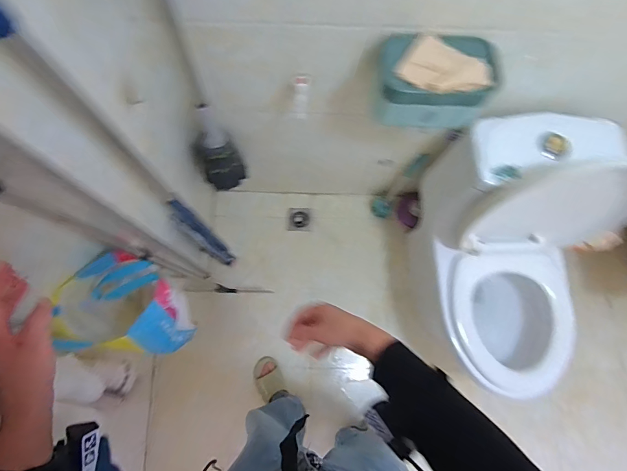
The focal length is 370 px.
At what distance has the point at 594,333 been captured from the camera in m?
1.607

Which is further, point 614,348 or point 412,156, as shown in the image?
point 614,348

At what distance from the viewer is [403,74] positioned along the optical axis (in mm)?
718

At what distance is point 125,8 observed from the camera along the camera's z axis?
1.975ft

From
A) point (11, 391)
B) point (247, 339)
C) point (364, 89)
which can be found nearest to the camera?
point (11, 391)

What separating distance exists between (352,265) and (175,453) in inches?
38.32

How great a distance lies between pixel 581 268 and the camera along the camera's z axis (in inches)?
64.04

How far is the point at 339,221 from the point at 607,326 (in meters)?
1.168

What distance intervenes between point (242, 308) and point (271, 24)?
1.056m

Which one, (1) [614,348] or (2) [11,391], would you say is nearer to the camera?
(2) [11,391]

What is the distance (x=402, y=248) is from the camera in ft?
5.085

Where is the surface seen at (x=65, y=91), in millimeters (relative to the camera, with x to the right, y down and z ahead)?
(-305, -176, 430)

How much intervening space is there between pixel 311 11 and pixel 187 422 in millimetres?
1395

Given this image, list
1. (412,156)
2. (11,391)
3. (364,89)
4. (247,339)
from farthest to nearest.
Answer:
(247,339)
(412,156)
(364,89)
(11,391)

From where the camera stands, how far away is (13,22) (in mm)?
327

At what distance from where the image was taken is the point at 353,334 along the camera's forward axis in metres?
0.474

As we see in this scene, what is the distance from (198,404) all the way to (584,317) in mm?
1630

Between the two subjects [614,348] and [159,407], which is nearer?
[159,407]

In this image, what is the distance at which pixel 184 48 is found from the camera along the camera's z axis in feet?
2.367

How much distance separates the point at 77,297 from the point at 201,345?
2.131 feet

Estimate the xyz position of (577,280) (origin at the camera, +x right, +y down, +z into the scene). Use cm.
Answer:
(111.1, 19.1, 163.7)

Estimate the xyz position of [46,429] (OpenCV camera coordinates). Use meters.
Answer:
(-0.274, 0.200, 0.359)

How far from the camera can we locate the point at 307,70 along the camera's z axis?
2.778 feet
